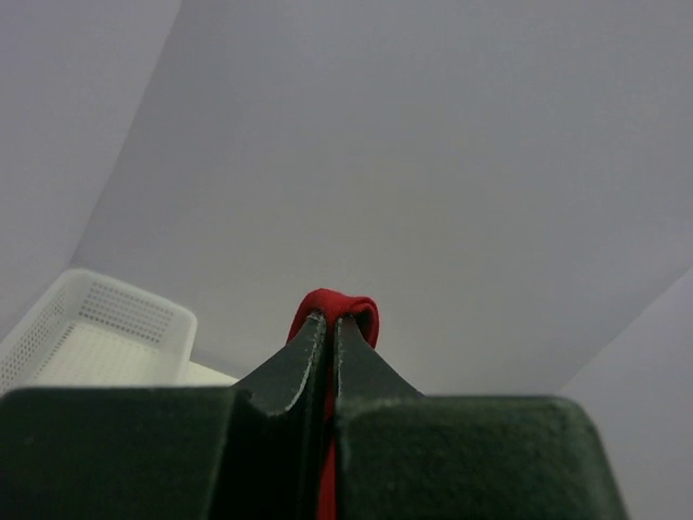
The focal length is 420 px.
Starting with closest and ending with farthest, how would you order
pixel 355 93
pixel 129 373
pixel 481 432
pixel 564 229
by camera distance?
1. pixel 481 432
2. pixel 355 93
3. pixel 129 373
4. pixel 564 229

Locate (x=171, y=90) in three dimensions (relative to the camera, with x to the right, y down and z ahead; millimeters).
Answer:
(-299, -284, 687)

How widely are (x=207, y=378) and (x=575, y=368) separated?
0.94 meters

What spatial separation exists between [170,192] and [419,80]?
19.16 inches

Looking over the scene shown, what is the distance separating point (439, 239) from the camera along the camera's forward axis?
2.895ft

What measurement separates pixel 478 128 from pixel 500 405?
817 mm

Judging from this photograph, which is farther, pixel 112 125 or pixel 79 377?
pixel 79 377

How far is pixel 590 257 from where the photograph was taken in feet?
3.11

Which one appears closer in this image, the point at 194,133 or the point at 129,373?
the point at 194,133

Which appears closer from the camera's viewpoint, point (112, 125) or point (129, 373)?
point (112, 125)

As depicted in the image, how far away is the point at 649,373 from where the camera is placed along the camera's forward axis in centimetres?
97.6

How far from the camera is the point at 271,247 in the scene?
848 mm

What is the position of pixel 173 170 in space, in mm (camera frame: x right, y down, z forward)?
(-321, -166, 751)

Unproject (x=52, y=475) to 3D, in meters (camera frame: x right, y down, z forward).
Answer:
(-0.019, 0.014, 0.027)

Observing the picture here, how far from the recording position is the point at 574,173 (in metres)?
0.84

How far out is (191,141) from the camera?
28.74 inches

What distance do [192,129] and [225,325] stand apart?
41.9 cm

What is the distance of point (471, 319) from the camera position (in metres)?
1.00

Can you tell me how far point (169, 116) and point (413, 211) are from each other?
47.4 centimetres

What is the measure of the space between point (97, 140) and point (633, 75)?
0.90m

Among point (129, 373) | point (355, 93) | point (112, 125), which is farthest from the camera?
point (129, 373)

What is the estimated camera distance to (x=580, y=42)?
716 millimetres

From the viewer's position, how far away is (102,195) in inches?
29.82
